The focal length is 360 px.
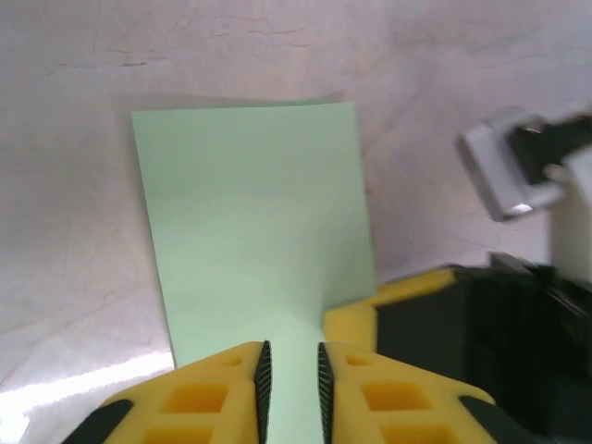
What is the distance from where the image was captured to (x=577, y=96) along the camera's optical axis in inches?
12.36

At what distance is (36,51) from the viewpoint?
11.6cm

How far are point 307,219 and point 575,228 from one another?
107 mm

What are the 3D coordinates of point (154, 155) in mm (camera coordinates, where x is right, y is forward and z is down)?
(-52, 139, -26)

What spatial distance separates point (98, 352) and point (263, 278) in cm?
7.3

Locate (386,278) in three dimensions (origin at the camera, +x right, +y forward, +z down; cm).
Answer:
(5.7, 21.7, 3.3)

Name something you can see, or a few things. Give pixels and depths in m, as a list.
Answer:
- paper (251, 213): 0.164 m

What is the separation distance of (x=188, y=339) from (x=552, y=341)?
137 mm

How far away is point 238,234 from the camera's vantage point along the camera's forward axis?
162 millimetres

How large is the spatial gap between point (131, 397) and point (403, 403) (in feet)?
0.17

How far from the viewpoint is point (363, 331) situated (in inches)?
5.89

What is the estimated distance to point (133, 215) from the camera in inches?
5.44

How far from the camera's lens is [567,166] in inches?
4.89

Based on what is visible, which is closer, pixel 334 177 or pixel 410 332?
pixel 410 332

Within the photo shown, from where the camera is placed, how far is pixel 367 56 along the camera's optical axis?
0.19 metres

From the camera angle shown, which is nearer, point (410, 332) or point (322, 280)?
point (410, 332)

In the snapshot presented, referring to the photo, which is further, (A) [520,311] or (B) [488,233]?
(B) [488,233]

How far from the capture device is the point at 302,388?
19.5 cm
